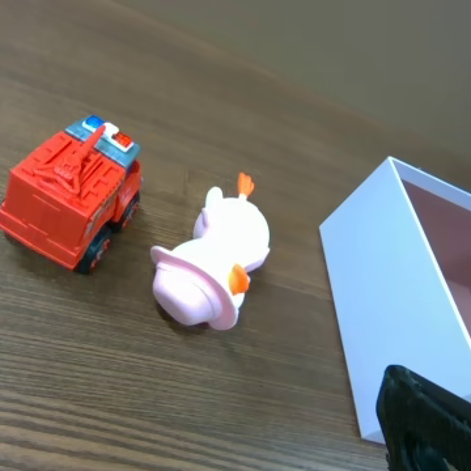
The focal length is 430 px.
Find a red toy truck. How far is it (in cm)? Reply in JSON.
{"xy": [69, 203], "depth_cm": 20.5}
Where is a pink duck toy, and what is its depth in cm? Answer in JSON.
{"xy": [200, 281], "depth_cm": 24.1}
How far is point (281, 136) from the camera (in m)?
0.484
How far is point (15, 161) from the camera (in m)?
0.299
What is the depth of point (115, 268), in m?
0.275
